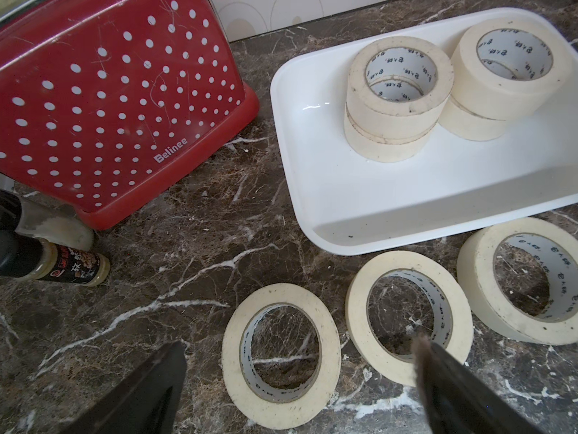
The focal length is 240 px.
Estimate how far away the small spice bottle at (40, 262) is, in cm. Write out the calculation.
True span ≈ 3.7 cm
Opposite edges: (39, 279), (42, 239)
Span in pixels = √((42 - 39)² + (279 - 239)²) = 40 px
Depth = focal length · true span / span in pixels = 240 · 3.7 / 40 = 22.2 cm
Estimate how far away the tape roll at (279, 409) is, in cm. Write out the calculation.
True span ≈ 11.3 cm
Opposite edges: (221, 356), (340, 356)
Span in pixels = 340 - 221 = 119 px
Depth = focal length · true span / span in pixels = 240 · 11.3 / 119 = 22.8 cm
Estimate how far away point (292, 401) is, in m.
0.22
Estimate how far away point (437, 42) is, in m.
0.33
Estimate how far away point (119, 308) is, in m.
0.30
